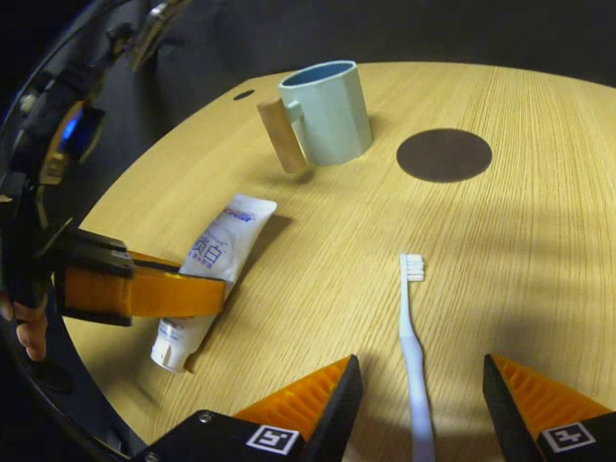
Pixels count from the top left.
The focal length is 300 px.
Prompt: Depth to the point at <231, 385>, please.
A: 0.169 m
B: 0.273 m
Response: A: 0.169 m

Prompt: Depth to the point at <240, 351>, please.
A: 0.183 m
B: 0.108 m
Response: A: 0.183 m

Prompt: Depth to the point at <316, 345>, please.
A: 0.603 m
B: 0.167 m
C: 0.317 m
D: 1.148 m
Response: B: 0.167 m

Prompt: Depth to the point at <454, 371>, please.
A: 0.088 m
B: 0.176 m
C: 0.125 m
D: 0.062 m
Response: C: 0.125 m

Prompt: Depth to the point at <480, 240>, please.
A: 0.168 m
B: 0.041 m
C: 0.083 m
Response: A: 0.168 m

Prompt: Depth to the point at <389, 199>, please.
A: 0.221 m
B: 0.114 m
C: 0.833 m
D: 0.429 m
Response: A: 0.221 m

Prompt: What distance separates the point at <330, 115> from the camera?
A: 0.107 m
B: 0.235 m
Response: B: 0.235 m

